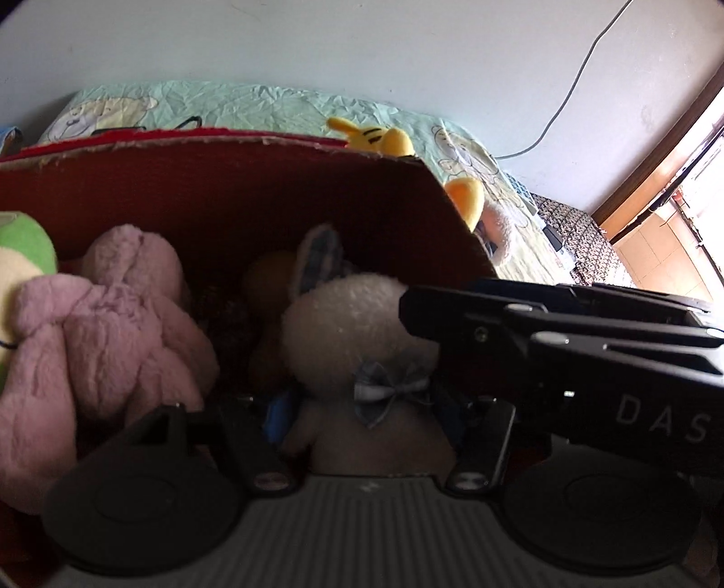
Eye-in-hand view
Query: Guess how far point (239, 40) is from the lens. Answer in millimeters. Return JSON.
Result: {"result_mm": 366}
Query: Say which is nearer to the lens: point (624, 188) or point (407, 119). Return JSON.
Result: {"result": "point (407, 119)"}
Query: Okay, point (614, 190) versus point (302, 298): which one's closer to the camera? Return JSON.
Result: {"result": "point (302, 298)"}
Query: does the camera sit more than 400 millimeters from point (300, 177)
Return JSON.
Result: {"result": false}
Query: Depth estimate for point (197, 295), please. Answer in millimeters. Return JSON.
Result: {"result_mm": 185}
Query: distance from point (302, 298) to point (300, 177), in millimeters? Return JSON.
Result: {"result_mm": 73}
